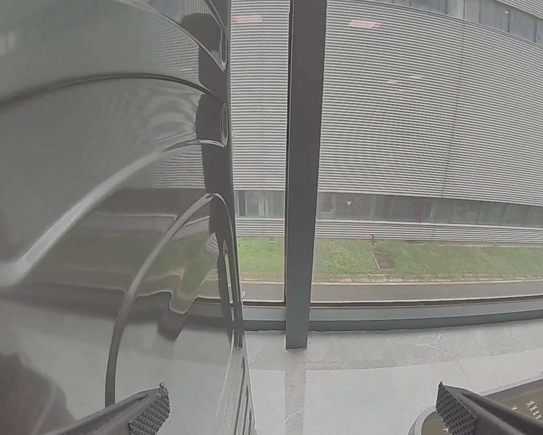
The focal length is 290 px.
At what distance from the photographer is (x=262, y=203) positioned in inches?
30.62

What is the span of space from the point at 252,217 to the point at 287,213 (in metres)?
0.17

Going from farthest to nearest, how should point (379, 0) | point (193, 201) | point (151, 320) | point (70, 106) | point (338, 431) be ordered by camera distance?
point (379, 0) > point (338, 431) > point (193, 201) > point (151, 320) > point (70, 106)

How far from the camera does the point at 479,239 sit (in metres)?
0.82

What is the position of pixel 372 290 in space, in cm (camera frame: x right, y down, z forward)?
(33.3, 24.1, 90.7)

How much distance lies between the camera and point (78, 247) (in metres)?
0.10

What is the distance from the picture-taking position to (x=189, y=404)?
19.9 cm

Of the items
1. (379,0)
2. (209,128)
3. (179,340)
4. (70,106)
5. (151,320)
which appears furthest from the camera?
(379,0)

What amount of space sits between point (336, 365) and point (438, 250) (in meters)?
0.49

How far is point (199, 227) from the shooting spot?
24.7cm

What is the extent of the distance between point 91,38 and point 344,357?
868 millimetres

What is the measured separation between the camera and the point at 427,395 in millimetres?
608

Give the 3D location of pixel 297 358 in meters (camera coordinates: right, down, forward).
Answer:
(0.071, 0.404, 0.771)

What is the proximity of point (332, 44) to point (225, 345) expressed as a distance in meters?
0.70

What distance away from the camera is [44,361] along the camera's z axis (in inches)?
2.85

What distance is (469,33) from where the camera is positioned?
1.985 feet

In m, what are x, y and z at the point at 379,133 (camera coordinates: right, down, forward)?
(0.283, -0.227, 0.731)

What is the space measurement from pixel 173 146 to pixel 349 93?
0.64 metres

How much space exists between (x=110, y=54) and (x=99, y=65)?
10 millimetres

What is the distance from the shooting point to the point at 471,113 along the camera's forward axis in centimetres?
68.3

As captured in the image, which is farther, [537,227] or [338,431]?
[537,227]

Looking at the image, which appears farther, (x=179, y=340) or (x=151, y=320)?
(x=179, y=340)

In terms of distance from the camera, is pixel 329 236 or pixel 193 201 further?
pixel 329 236
